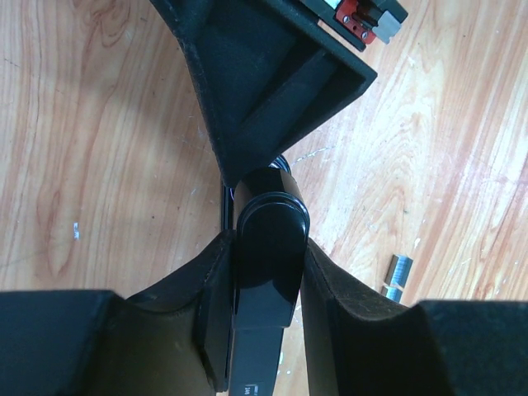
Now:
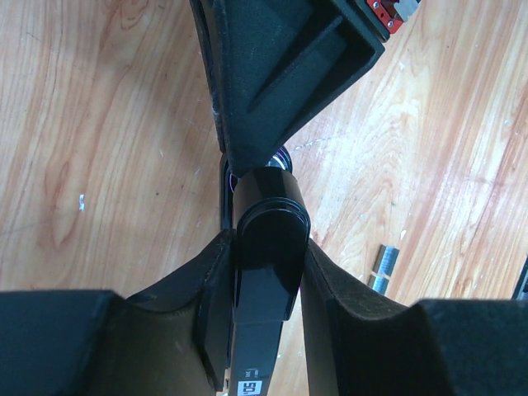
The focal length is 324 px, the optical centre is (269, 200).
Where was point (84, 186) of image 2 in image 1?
[77, 214]
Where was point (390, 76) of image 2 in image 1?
[399, 74]
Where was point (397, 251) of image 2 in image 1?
[410, 260]
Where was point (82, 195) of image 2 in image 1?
[76, 224]
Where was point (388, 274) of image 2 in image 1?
[402, 284]
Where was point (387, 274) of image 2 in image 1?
[400, 284]
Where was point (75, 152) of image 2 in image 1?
[65, 180]
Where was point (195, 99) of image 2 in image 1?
[187, 116]
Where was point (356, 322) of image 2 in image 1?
on the gripper
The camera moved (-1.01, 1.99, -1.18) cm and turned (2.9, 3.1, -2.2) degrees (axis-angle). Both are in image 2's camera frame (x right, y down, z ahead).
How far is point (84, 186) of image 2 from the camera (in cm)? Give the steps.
Same point in image 1: (77, 214)
Lens distortion: small
With the camera's turn undone = (77, 214) rotated by (-2.9, -3.1, 2.2) degrees = (51, 223)
Parallax in y = 223 - 186 = 37 px
Pixels from centre = 223 - 200 = 23 px
Depth = (focal length * move down - pixels from centre * move ahead) / parallax = (324 * 1.99 - 23 * (-1.18)) / 37 = (644.76 - (-27.14)) / 37 = 671.9 / 37 = 18.2 cm
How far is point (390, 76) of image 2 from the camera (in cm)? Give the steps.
Same point in image 1: (399, 74)
Lens distortion: small
With the camera's turn undone = (399, 74) rotated by (-2.9, -3.1, 2.2) degrees = (381, 99)
Parallax in y = 99 - 76 = 23 px
Pixels from centre = 99 - 200 = -101 px
Depth = (focal length * move down - pixels from centre * move ahead) / parallax = (324 * 1.99 - (-101) * (-1.18)) / 23 = (644.76 - 119.18) / 23 = 525.58 / 23 = 22.9 cm
